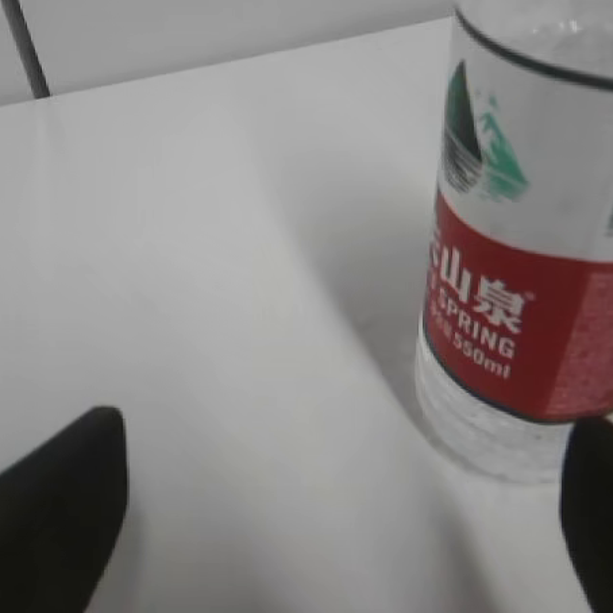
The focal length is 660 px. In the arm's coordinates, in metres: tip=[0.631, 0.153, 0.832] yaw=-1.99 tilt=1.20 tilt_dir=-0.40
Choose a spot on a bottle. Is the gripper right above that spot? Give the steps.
Bottle: at (569, 263)
Where the gripper would land: (356, 592)
Error right in the image ≈ 0.041 m
Error up in the image ≈ 0.025 m
Image right, in the arm's axes = (cos(yaw), sin(yaw)) = (cos(-1.99), sin(-1.99)) = (-0.407, -0.913)
Image up, in the arm's axes = (-sin(yaw), cos(yaw)) = (0.913, -0.407)
Move = error right × image right + error up × image up = 0.041 × (-0.407, -0.913) + 0.025 × (0.913, -0.407) = (0.006, -0.048) m
Target = tip + move = (0.631, 0.153) + (0.006, -0.048) = (0.637, 0.105) m
Distance to move = √(0.006² + (-0.048)²) = 0.048 m
Lined up (within 0.02 m)? 0.048 ≥ 0.02, so no
